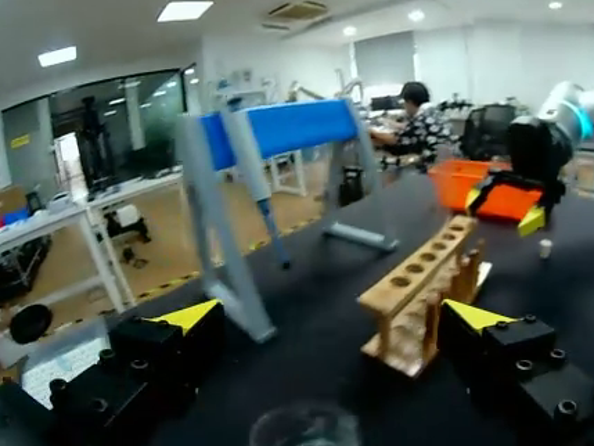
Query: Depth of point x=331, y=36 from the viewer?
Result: Approximately 4.94 metres.
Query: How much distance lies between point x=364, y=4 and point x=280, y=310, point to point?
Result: Approximately 4.67 metres.
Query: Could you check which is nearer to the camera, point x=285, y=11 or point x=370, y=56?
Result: Point x=285, y=11.
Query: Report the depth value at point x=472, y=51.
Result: Approximately 3.80 metres.
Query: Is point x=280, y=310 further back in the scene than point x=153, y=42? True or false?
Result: False.
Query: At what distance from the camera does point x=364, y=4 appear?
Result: Approximately 3.45 metres.
